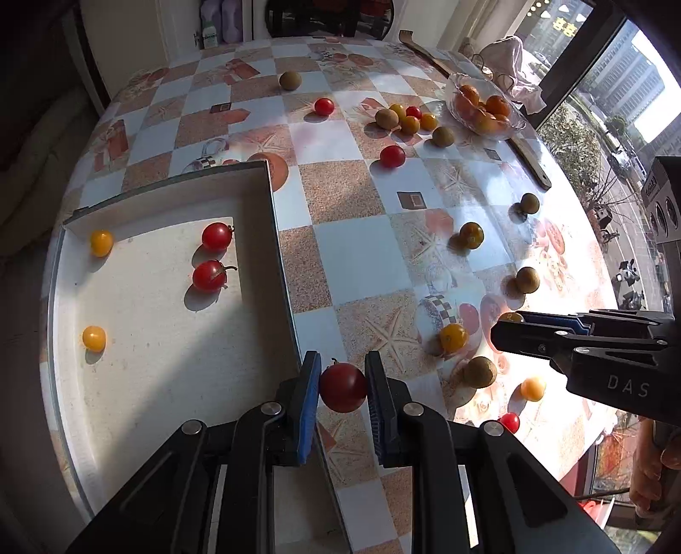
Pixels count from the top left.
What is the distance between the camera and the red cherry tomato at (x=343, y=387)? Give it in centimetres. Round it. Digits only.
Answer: 11
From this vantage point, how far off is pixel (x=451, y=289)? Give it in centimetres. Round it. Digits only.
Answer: 20
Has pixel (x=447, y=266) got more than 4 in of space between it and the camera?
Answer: Yes.
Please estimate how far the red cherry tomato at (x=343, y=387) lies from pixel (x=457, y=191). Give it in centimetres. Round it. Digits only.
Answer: 23
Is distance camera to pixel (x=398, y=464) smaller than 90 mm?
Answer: Yes.
